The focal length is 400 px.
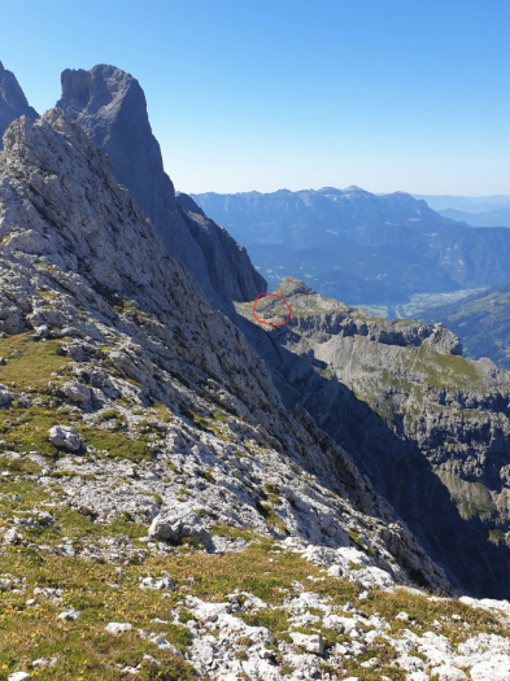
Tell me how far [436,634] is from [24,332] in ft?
170

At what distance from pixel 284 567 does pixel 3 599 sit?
1631 centimetres

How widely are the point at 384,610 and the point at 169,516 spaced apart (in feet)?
51.0

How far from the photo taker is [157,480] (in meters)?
35.7

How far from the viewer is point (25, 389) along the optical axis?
3941cm

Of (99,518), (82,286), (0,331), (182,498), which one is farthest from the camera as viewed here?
(82,286)

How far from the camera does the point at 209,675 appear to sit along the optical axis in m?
14.5

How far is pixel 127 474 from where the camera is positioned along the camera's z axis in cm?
3432

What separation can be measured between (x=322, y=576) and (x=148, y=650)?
1279cm

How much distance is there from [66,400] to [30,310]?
63.6 ft

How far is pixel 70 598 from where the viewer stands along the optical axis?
17.0m

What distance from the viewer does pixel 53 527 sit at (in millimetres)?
24615

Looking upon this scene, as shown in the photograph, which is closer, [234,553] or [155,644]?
[155,644]

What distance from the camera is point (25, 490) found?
89.7ft

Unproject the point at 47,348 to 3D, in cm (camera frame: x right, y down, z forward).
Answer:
(-2478, 93, 4798)

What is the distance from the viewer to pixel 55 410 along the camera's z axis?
38.9 m

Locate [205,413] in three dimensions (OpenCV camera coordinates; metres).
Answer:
(-7.43, 10.90, 60.81)

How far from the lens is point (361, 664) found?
16.1 metres

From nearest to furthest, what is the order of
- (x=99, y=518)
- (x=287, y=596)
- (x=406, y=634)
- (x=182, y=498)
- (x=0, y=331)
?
(x=406, y=634) < (x=287, y=596) < (x=99, y=518) < (x=182, y=498) < (x=0, y=331)

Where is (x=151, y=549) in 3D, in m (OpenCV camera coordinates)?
(-6.67, 13.40, 26.18)

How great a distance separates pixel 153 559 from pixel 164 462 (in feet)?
48.4

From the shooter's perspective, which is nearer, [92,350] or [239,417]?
[92,350]

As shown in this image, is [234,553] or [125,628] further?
[234,553]
